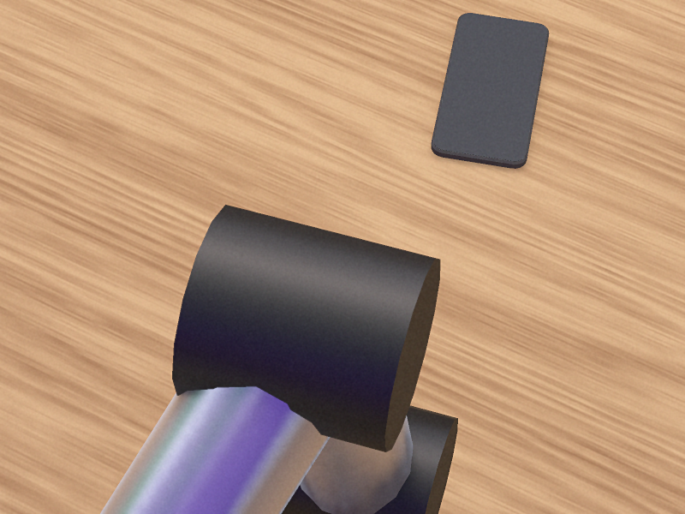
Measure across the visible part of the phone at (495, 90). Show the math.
Physical size ≈ 7.7 cm
Edge pixels: (444, 82), (537, 98)
Apparent size = sqrt((537 - 444)^2 + (98 - 82)^2) = 94 px
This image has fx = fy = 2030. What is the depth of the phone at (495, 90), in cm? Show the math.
Depth = focal length * physical size / apparent size = 2030 * 7.7 / 94 = 166.3 cm
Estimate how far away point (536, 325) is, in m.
1.52
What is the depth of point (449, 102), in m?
1.65
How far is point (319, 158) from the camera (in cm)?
162.2
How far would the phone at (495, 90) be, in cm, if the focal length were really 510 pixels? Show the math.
Depth = focal length * physical size / apparent size = 510 * 7.7 / 94 = 41.8 cm
